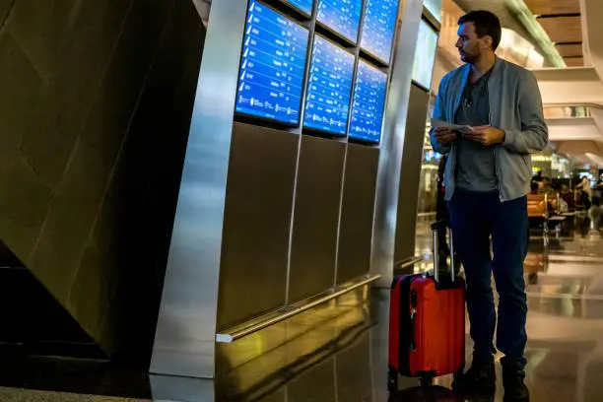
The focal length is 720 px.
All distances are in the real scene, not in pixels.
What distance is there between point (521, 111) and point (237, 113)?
170 cm

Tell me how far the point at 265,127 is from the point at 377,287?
12.8ft

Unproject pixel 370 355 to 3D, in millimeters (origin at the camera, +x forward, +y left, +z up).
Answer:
(5016, -486, -1080)

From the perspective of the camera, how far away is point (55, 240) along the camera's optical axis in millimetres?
4012

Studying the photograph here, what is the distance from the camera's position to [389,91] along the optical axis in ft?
27.1

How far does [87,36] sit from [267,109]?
1.27m

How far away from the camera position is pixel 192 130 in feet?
14.0

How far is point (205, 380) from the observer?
4.21m

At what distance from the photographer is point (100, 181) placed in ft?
14.4

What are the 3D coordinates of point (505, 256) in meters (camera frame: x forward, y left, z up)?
(4.12, -1.18, -0.32)

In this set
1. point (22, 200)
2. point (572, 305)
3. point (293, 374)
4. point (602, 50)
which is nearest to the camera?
point (22, 200)

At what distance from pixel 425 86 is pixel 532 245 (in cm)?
763

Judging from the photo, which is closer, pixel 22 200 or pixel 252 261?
pixel 22 200

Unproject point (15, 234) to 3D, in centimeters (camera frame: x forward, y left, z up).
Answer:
(371, 148, -18)

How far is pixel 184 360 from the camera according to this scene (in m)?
4.27

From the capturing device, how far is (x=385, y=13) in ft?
24.1

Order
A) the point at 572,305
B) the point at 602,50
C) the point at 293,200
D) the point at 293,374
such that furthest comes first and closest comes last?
1. the point at 602,50
2. the point at 572,305
3. the point at 293,200
4. the point at 293,374

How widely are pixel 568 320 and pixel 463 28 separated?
131 inches

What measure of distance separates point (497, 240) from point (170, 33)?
2629mm

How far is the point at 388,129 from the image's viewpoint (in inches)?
321

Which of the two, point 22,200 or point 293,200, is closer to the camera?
point 22,200

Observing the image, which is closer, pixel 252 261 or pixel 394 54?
pixel 252 261

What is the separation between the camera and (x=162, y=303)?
170 inches
